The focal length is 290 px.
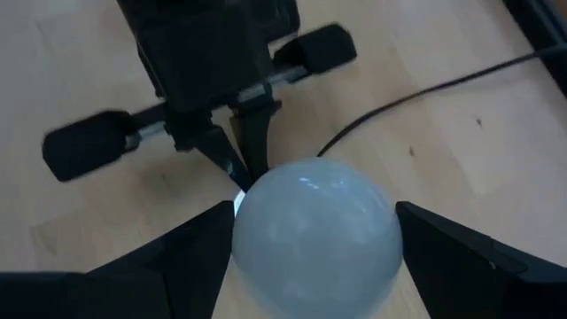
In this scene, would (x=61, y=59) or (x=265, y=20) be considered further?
(x=61, y=59)

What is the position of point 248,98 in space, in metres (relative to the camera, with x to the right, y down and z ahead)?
(-0.023, -0.039, 0.180)

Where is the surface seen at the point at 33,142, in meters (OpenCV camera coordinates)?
(-0.211, -0.016, 0.239)

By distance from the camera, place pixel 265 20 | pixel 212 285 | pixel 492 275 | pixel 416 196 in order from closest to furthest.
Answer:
1. pixel 492 275
2. pixel 212 285
3. pixel 265 20
4. pixel 416 196

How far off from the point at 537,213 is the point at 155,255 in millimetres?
304

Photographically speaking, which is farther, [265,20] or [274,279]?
[265,20]

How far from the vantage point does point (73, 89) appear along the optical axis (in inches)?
9.88

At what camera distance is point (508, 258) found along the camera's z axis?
2.50 inches

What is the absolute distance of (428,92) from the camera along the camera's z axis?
26.5cm

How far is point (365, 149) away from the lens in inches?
9.87

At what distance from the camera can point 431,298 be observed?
8.4 cm

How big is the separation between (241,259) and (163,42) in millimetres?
84

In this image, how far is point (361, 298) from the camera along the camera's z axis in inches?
3.52

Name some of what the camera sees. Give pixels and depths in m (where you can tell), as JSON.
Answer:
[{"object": "thin black cord", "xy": [425, 91]}, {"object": "wooden table", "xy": [425, 36], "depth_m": 0.277}, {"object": "lightbulb", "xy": [316, 232], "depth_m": 0.089}]

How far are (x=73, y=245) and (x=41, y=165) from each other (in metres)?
0.073

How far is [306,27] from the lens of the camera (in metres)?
0.273

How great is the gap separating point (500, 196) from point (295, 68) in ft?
0.689

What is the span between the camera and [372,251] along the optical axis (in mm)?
89
